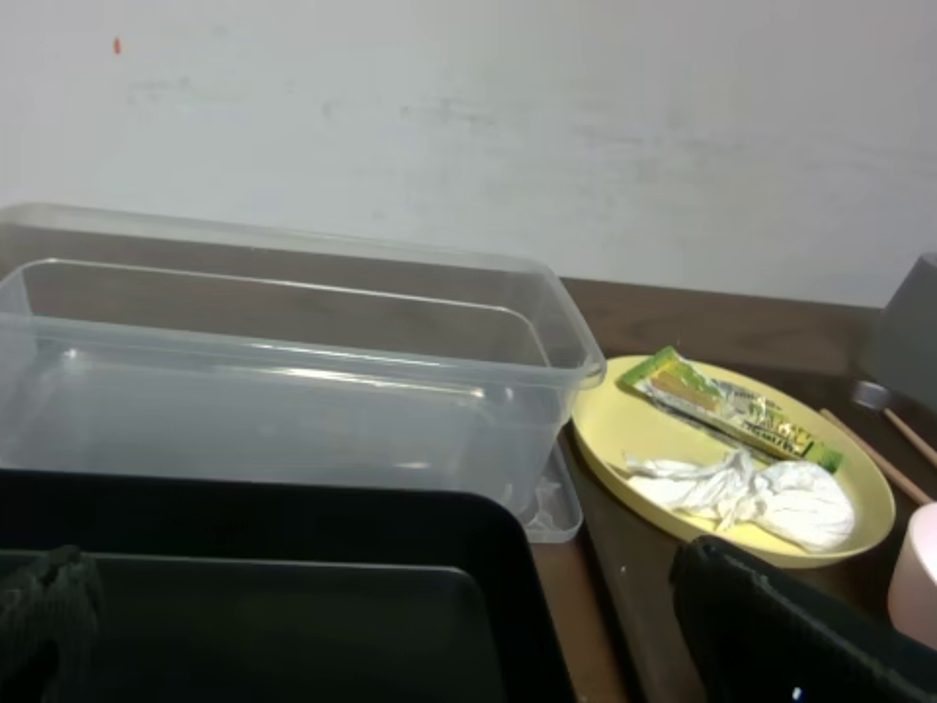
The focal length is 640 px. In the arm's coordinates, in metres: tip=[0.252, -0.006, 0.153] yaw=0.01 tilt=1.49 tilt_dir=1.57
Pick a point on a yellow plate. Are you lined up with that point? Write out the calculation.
Yellow plate: at (621, 422)
Spot straight below the gripper: below the image
Gap right in the image ≈ 0.185 m
Gap up in the image ≈ 0.276 m
Image right, in the arm's axes = (cos(yaw), sin(yaw)) = (cos(0.01), sin(0.01)) = (1.000, 0.010)
Image up, in the arm's axes = (-sin(yaw), cos(yaw)) = (-0.010, 1.000)
Move = gap right * image right + gap up * image up = 0.185 * (1.000, 0.010) + 0.276 * (-0.010, 1.000) = (0.182, 0.278) m
Goal = tip + move = (0.252, -0.006) + (0.182, 0.278) = (0.434, 0.272) m
Length of the move = sqrt(0.182^2 + 0.278^2) = 0.332 m
Lined up (within 0.02 m)? 0.332 >= 0.02, so no
